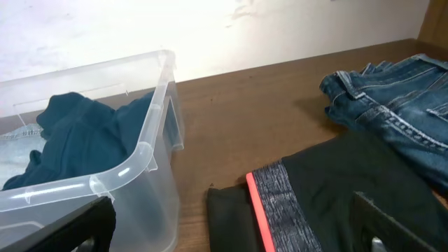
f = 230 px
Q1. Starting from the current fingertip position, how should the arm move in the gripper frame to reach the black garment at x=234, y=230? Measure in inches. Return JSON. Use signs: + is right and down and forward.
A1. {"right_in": 0.4, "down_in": 4.5, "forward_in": 3.5}

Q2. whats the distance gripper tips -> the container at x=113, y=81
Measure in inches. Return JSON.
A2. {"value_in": 13.6}

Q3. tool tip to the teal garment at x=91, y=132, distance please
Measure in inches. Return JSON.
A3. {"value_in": 10.4}

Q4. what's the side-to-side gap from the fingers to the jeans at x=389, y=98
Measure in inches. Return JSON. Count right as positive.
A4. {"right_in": 8.5}

